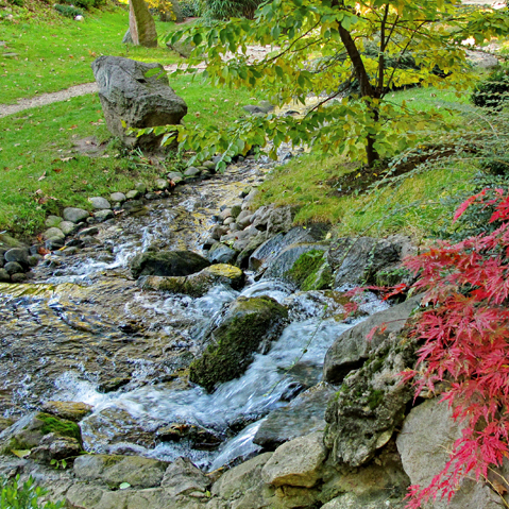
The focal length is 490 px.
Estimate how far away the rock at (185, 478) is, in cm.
306.6
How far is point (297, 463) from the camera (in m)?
2.592
